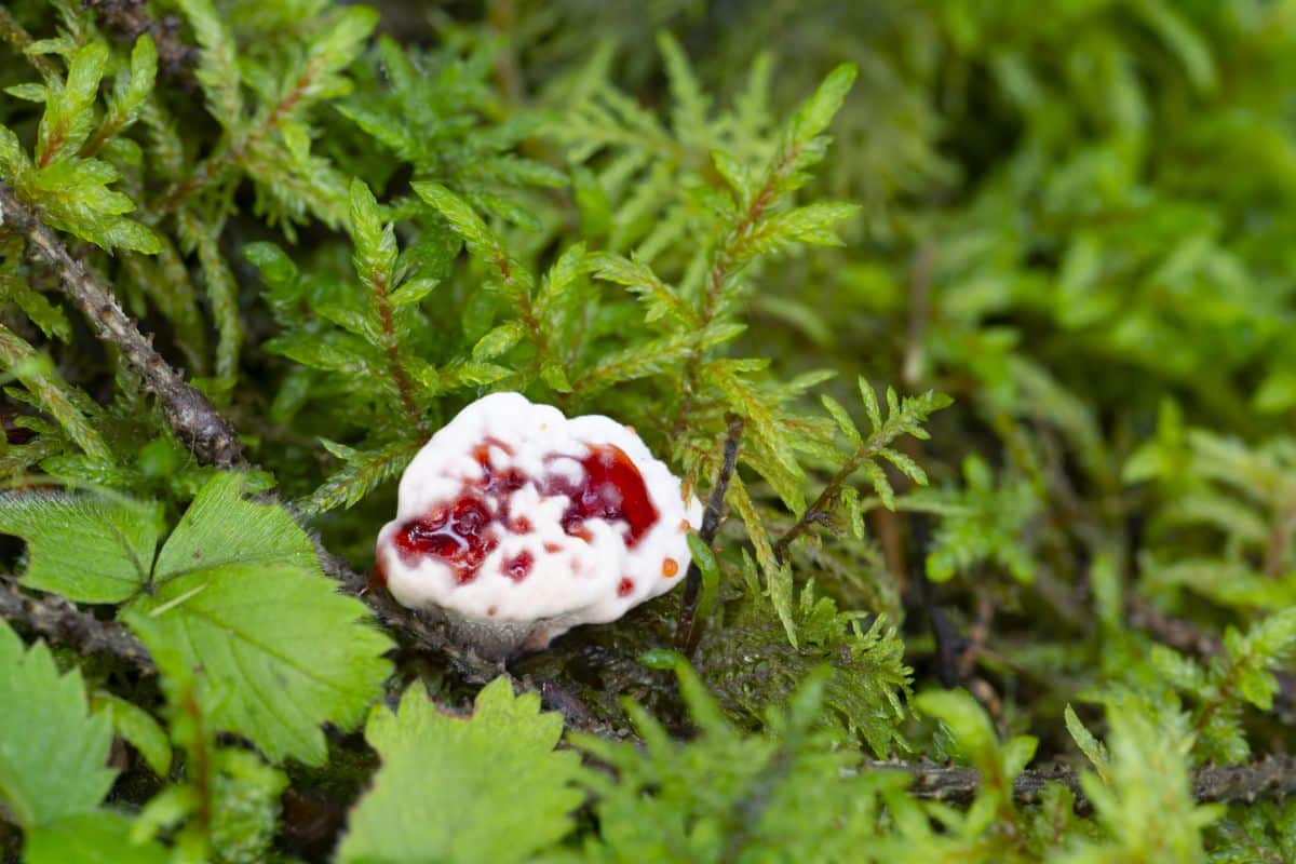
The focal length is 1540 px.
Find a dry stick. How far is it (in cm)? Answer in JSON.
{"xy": [706, 534], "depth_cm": 14.2}
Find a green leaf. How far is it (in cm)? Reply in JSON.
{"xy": [259, 624], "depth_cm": 12.8}
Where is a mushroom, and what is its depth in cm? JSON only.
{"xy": [534, 525], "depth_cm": 13.5}
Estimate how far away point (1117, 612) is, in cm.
18.7
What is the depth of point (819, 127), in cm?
15.2
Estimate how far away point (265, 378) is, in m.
0.17
